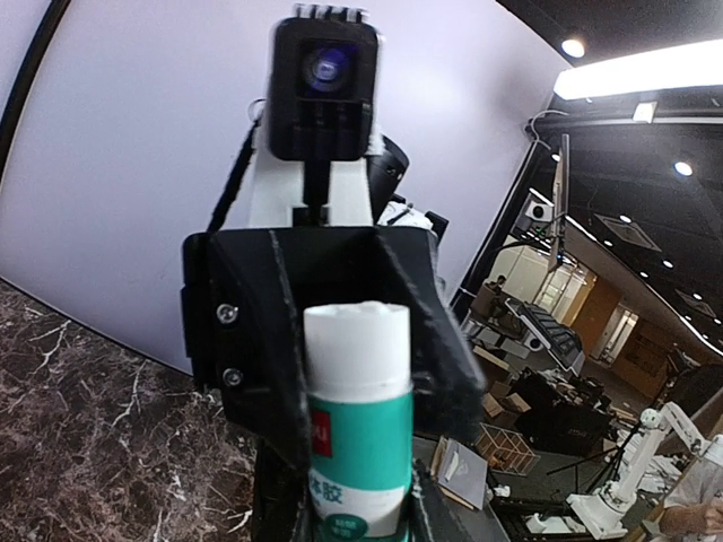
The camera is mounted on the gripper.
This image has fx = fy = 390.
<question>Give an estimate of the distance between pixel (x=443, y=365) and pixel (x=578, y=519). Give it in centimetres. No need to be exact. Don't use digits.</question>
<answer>One hundred one centimetres</answer>
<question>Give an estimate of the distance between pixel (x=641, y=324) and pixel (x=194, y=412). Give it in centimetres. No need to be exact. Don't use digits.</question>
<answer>Six hundred twenty-nine centimetres</answer>
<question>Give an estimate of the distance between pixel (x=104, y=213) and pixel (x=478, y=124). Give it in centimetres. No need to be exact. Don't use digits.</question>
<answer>Seventy-four centimetres</answer>
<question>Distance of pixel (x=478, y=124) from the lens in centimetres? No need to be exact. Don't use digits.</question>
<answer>Sixty-nine centimetres</answer>
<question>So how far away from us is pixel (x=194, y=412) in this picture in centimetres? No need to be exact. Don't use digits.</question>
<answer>Fifty-eight centimetres</answer>
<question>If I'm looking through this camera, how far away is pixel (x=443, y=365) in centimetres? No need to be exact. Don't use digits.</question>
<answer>Eight centimetres</answer>
